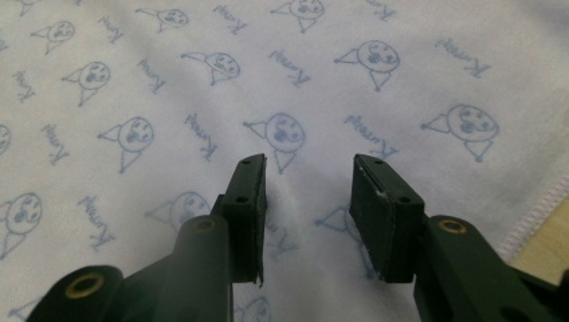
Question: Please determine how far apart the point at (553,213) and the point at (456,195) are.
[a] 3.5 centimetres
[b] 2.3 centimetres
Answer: [a]

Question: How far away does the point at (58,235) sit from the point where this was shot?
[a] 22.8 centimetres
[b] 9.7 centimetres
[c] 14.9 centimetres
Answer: [c]

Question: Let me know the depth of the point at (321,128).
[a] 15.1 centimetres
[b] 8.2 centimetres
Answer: [a]

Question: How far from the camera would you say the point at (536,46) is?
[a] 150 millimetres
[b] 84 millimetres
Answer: [a]

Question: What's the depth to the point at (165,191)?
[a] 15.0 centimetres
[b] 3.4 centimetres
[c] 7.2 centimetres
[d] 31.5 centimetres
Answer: [a]

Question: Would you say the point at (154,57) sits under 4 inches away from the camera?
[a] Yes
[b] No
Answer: [b]

